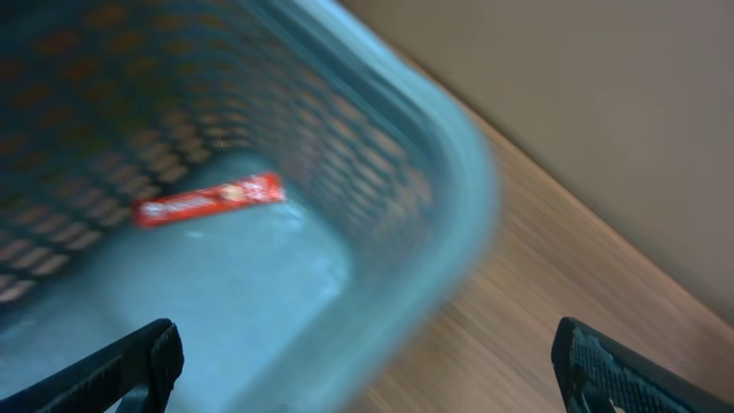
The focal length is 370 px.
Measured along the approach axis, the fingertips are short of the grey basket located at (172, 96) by 27.5 centimeters.
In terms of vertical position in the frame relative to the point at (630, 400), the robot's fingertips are further up.
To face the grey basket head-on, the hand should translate 17.7 centimeters left and 1.5 centimeters up.
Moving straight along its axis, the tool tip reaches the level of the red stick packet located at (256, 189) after 32.4 centimeters.
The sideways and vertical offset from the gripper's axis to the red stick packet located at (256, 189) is 12.8 centimeters left and 9.8 centimeters down.
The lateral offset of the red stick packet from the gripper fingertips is 12.8 centimeters left.
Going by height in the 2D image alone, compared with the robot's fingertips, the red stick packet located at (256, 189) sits higher.
